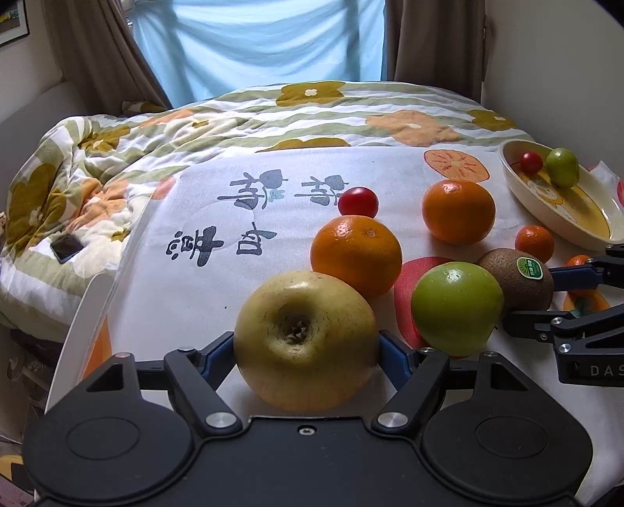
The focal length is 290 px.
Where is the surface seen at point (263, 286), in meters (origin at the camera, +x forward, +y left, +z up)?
(0.125, 0.019, -0.007)

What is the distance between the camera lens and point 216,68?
1200 millimetres

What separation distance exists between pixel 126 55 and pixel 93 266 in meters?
1.272

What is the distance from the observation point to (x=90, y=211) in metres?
0.639

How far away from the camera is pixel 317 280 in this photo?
0.123 meters

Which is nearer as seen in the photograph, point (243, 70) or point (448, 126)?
point (448, 126)

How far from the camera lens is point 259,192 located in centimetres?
27.8

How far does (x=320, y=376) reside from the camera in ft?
0.354

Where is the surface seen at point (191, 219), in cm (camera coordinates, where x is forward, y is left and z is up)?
(26.0, 11.1, 4.8)

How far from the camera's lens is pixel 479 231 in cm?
19.2

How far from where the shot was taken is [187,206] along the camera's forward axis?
0.275m

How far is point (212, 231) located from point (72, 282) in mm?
470

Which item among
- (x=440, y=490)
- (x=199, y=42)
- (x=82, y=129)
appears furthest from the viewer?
(x=199, y=42)

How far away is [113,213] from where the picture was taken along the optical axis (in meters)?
0.634

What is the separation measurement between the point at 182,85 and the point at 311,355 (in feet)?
5.500

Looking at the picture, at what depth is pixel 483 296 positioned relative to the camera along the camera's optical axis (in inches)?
5.24

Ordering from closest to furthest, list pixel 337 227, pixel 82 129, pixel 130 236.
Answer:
pixel 337 227
pixel 130 236
pixel 82 129

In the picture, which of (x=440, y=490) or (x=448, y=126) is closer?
(x=440, y=490)

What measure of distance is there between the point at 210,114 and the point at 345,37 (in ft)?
2.796

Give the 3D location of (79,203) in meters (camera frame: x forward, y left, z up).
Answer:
(0.646, 0.671, 0.196)

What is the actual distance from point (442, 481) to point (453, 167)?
1.083ft

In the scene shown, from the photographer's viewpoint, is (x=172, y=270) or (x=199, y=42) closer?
(x=172, y=270)

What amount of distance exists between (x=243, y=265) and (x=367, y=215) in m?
0.106
